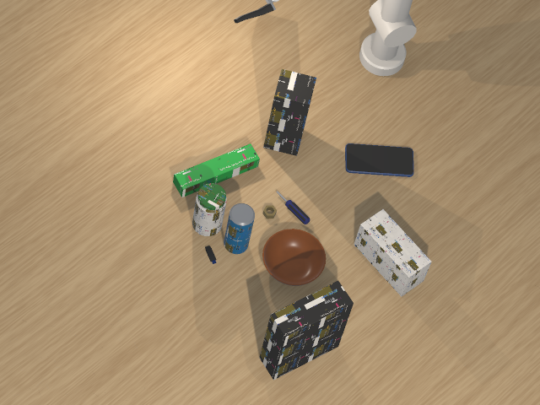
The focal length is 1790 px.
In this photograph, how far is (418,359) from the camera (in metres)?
3.720

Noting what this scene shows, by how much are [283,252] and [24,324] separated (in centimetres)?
57.0

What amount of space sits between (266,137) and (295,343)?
0.552 meters

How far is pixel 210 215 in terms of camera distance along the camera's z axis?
3.722 meters

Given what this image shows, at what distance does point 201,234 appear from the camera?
12.457 ft

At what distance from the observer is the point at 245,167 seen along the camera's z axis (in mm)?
3879

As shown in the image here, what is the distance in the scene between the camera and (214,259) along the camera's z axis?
12.388 ft

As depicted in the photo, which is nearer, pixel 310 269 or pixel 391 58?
pixel 310 269

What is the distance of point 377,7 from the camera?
394.7cm

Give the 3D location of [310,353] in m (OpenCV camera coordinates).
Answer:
(0.084, 0.308, 3.647)

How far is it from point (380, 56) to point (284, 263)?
0.564m

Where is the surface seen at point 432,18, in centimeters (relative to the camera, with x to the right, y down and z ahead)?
(37.9, -43.0, 416.4)

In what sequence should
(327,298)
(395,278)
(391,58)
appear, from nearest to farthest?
(327,298)
(395,278)
(391,58)

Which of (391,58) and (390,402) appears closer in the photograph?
(390,402)

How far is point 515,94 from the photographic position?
408.3 centimetres

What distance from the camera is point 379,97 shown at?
403.6cm

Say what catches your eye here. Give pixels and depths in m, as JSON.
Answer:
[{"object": "phone", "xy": [379, 159], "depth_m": 3.943}]

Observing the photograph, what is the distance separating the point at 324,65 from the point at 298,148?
25.7cm
